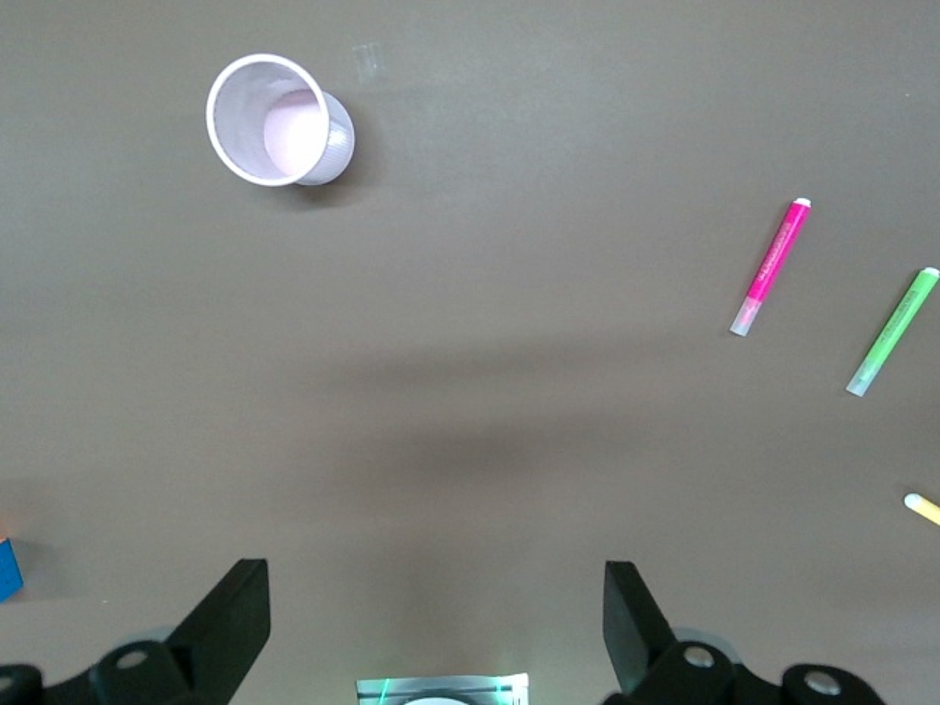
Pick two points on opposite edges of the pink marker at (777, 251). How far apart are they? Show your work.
Actual size ≈ 13.2 cm
Endpoints: (737, 335), (804, 199)
Size in the image = sqrt((804 - 737)^2 + (335 - 199)^2) = 152 px
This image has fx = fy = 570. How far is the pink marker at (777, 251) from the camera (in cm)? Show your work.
Depth = focal length * actual size / size in the image = 570 * 13.2 / 152 = 49.5 cm
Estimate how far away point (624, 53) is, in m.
0.48
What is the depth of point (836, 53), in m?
0.48
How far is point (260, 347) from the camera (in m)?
0.55
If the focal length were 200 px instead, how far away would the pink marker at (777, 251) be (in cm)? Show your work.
Depth = focal length * actual size / size in the image = 200 * 13.2 / 152 = 17.4 cm
